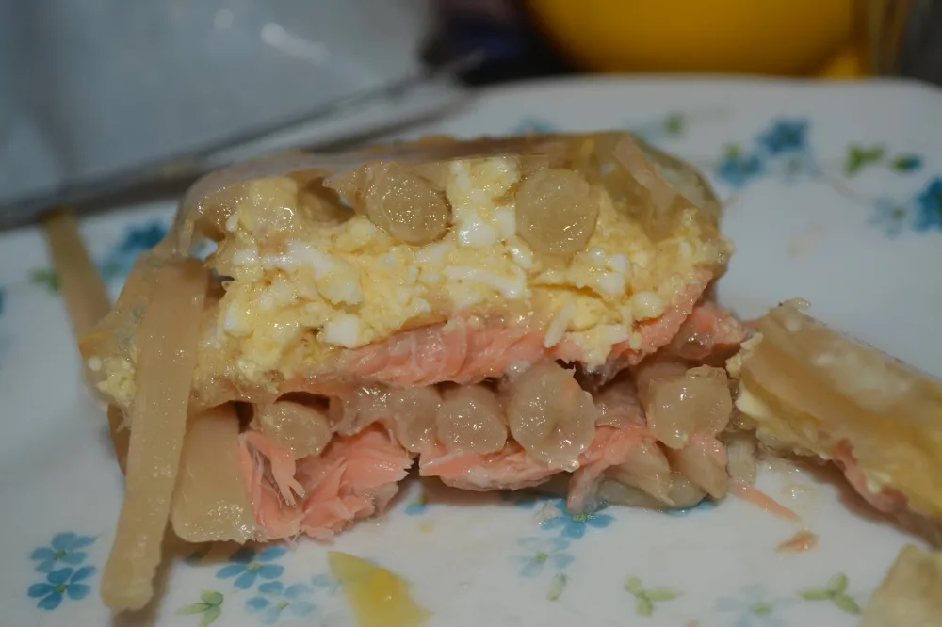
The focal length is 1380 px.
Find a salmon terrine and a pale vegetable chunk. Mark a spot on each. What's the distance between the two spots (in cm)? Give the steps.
Salmon terrine: at (415, 340), depth: about 19.0 cm
Pale vegetable chunk: at (155, 432), depth: about 18.4 cm
Difference across the image: about 3.6 cm
Depth difference = 19.0 - 18.4 = 0.6 cm
Distance = sqrt(difference across the image^2 + depth difference^2) = sqrt(3.6^2 + 0.6^2) = 3.6 cm
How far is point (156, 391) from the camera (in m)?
0.186
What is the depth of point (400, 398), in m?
0.191
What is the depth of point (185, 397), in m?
0.186
